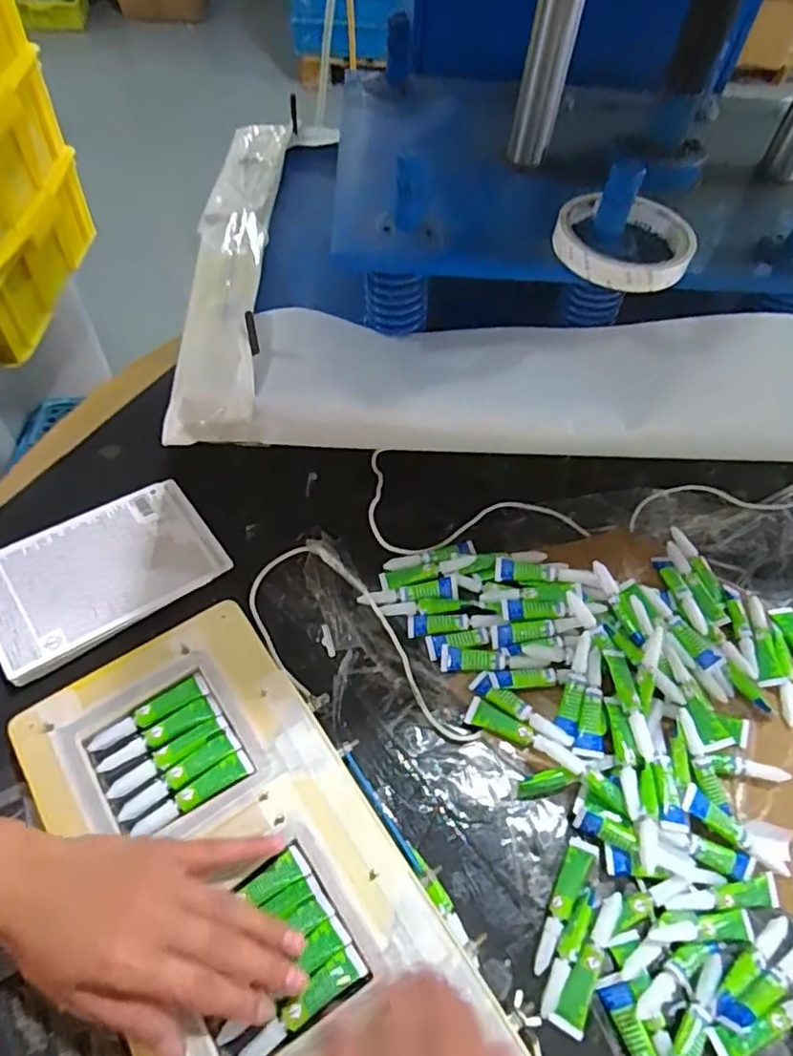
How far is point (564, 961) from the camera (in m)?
0.380
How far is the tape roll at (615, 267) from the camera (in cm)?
41.0
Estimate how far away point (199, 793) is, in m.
0.395
